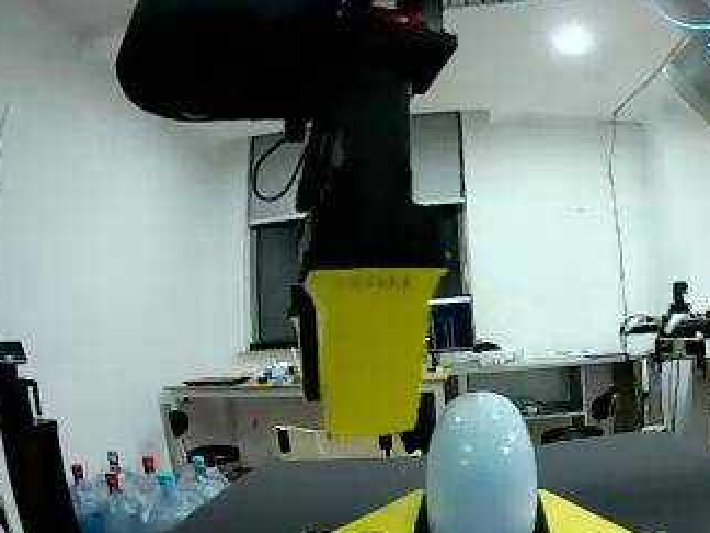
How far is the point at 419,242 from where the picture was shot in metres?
0.090

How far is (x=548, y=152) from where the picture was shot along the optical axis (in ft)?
9.592

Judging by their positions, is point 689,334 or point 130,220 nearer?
point 689,334

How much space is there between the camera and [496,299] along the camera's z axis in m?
2.833

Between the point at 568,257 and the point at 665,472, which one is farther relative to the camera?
the point at 568,257

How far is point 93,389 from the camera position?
1.981 m

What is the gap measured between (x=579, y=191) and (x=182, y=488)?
2863mm

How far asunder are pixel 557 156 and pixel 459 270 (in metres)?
1.056

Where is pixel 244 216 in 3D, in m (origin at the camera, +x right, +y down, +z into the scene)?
(-0.847, -0.385, 3.424)

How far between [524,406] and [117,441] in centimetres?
231.5

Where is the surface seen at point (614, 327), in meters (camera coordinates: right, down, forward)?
(1.637, 0.373, 2.580)

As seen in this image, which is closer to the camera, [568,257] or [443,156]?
[568,257]

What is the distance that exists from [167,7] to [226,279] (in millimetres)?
3350

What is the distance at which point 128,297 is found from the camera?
2374 millimetres

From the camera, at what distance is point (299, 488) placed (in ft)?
1.873

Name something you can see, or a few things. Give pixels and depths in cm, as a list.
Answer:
- case [481, 496]: 7.8 cm

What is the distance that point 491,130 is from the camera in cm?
305.2

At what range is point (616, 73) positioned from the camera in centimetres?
232.6
